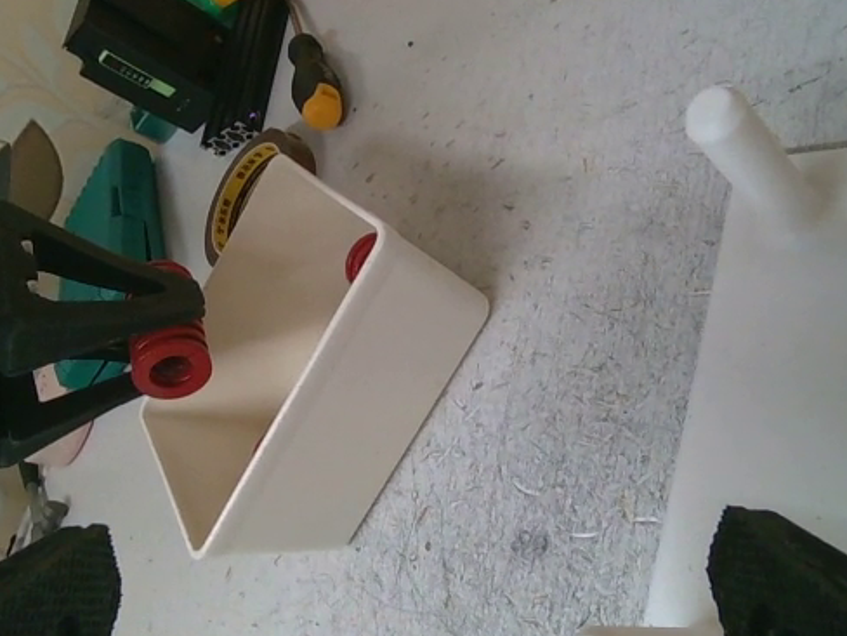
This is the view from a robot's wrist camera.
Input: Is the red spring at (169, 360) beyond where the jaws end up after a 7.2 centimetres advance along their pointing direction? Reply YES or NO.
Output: YES.
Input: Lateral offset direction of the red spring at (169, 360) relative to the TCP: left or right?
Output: Left.
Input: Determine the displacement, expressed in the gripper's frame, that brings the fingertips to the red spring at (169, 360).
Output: Left by 9.3 centimetres; down by 6.2 centimetres; forward by 15.8 centimetres.
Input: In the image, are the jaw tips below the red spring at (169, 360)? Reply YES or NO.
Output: YES.
